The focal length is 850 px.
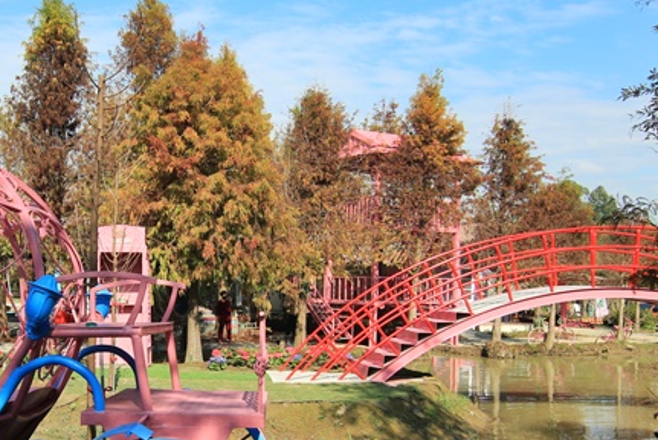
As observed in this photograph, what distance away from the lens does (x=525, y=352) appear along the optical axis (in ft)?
80.4

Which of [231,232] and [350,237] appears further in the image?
[350,237]

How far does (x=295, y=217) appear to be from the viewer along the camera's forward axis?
58.3ft

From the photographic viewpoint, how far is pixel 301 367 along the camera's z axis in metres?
14.7

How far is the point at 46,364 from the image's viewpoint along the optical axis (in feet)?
11.3

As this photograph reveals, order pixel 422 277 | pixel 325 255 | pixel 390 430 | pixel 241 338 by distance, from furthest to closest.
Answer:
pixel 241 338 > pixel 325 255 > pixel 422 277 > pixel 390 430

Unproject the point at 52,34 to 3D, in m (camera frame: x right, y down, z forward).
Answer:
(-7.09, -4.76, 21.47)

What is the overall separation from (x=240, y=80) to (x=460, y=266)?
17.5 feet

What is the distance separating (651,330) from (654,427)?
65.3ft

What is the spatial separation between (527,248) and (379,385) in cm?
1371

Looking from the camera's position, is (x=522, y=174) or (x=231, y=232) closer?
(x=231, y=232)

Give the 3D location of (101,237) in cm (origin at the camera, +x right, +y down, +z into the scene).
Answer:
(-387, 28, 1411)

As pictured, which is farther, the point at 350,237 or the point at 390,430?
the point at 350,237

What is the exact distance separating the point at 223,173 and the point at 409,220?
6865mm

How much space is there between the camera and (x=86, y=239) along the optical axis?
13.6 m

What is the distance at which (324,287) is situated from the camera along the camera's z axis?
22.1 m

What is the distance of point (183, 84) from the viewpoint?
15453mm

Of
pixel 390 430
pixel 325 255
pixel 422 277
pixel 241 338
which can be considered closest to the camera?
pixel 390 430

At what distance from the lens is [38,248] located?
370 cm

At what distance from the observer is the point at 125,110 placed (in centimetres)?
1569

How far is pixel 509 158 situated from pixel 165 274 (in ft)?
40.4

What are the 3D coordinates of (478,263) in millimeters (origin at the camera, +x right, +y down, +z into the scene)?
(2288, 715, 13944)

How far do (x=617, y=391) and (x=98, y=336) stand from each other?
16199 mm
